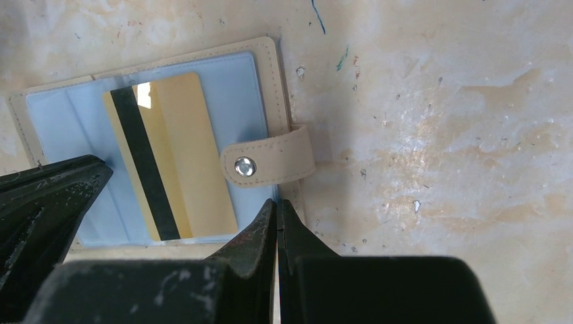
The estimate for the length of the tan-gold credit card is 8.6 cm.
